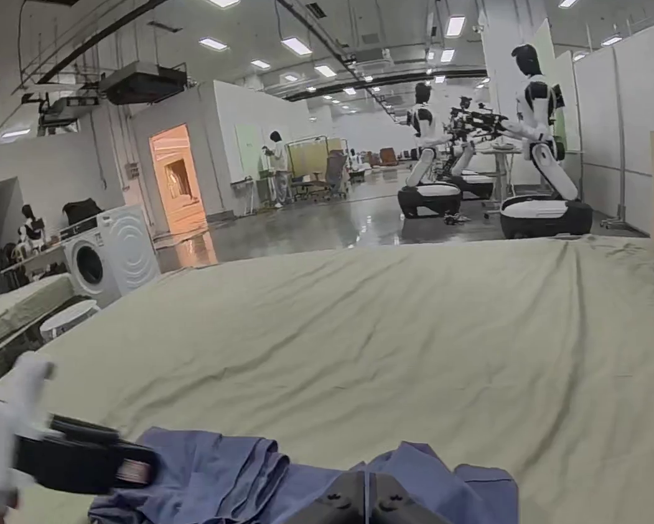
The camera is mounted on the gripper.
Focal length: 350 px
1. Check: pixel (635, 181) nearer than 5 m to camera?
Yep
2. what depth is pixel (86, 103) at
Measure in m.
About 6.15 m
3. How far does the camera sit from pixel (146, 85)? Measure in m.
About 6.12 m
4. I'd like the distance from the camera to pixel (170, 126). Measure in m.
About 7.35 m
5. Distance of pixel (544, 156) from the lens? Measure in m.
About 2.27 m
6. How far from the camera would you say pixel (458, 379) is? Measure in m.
About 0.43 m
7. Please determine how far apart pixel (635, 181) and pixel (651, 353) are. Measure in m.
About 3.13 m
